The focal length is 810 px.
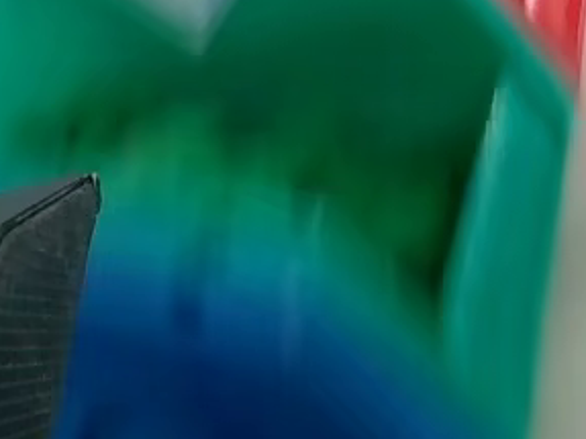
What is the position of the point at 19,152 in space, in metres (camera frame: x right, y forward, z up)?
(-0.081, 0.241, 0.020)

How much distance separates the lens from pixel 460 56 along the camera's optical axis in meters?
0.22

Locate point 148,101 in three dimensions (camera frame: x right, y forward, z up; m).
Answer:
(-0.048, 0.267, 0.040)

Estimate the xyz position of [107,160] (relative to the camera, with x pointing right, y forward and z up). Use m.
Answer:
(-0.058, 0.254, 0.019)

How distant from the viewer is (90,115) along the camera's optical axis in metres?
0.26

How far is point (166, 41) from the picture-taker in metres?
0.25

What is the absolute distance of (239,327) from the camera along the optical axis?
0.12m

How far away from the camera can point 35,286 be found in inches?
3.20

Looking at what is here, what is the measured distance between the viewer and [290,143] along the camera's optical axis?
10.03 inches

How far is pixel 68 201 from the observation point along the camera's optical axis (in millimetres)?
93

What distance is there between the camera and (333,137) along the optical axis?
255 mm

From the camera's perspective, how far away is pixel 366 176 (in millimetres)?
242
